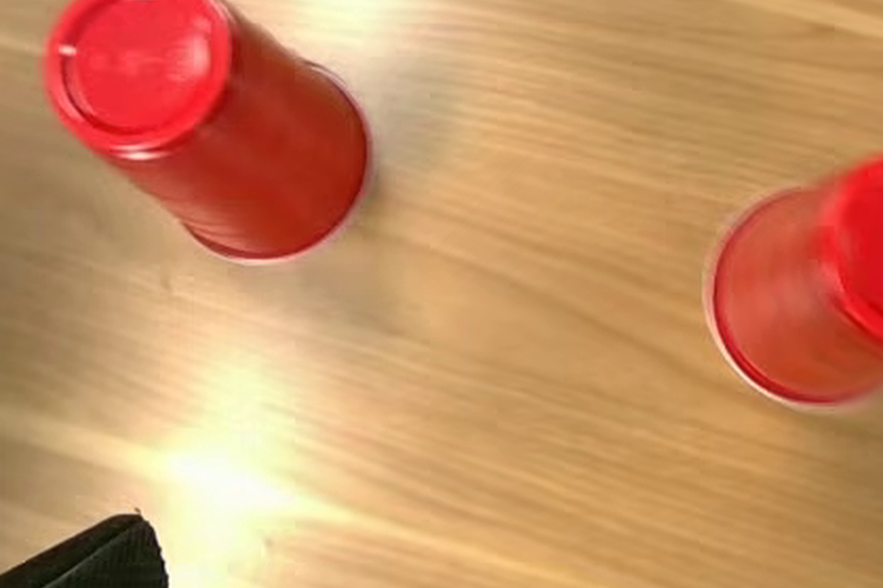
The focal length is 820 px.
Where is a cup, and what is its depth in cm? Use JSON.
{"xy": [239, 133], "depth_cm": 27.3}
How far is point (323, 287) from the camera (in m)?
0.36
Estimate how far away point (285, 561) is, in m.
0.34
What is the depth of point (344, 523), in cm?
34.5
